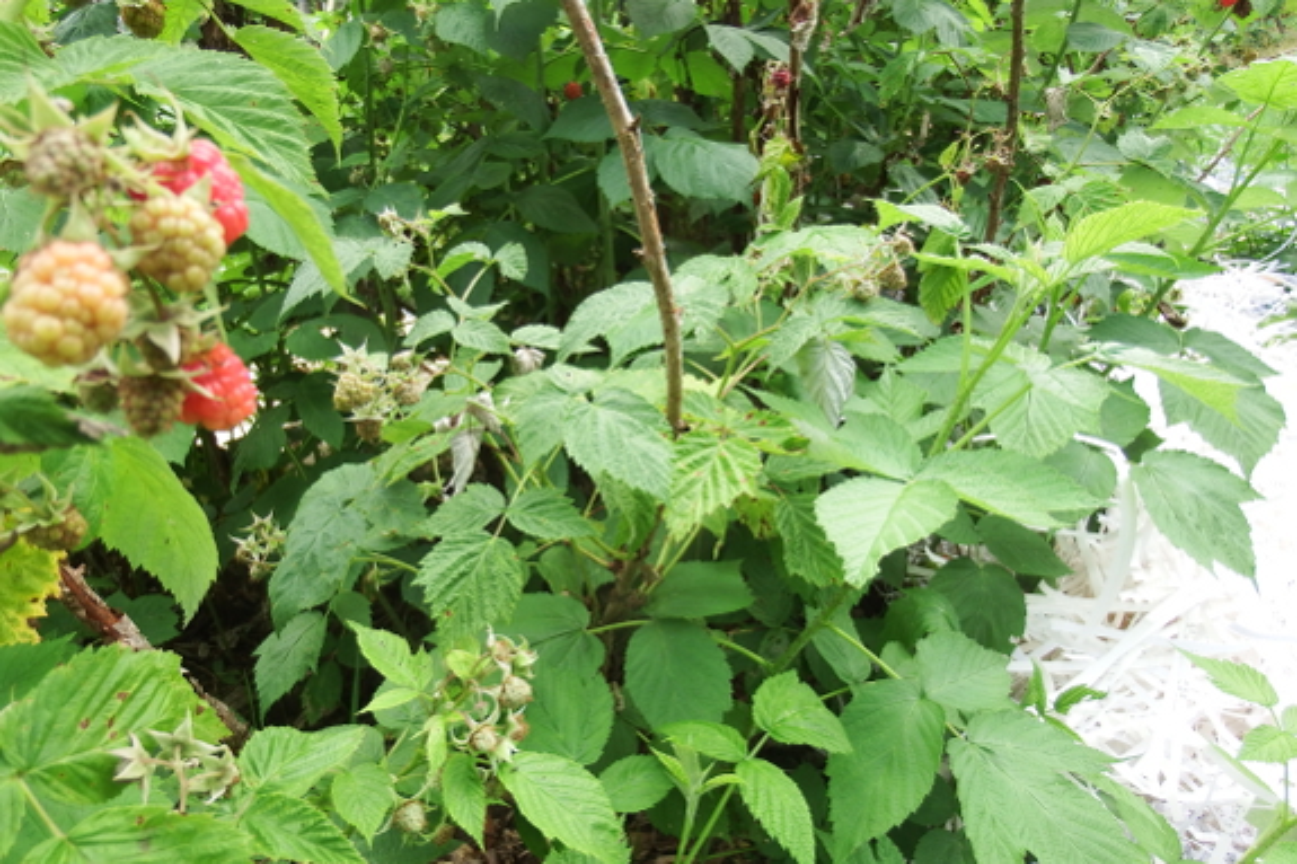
the flower bud cluster at (492, 698) distance from the red raspberry at (219, 183): 0.232 m.
